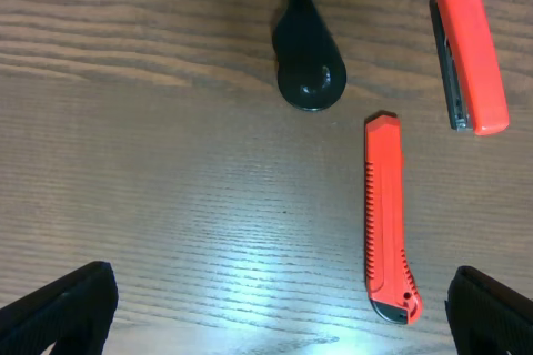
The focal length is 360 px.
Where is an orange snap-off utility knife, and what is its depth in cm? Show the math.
Pixel: (394, 295)
Edge pixels: (373, 120), (398, 322)
Apparent size = √((398 - 373)² + (322 - 120)²) = 204 px
Physical size ≈ 14.4 cm
Distance from the camera = focal length · physical size / apparent size = 360 · 14.4 / 204 = 25.4 cm
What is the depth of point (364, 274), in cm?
26.8
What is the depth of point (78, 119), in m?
0.27
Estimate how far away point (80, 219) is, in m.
0.27
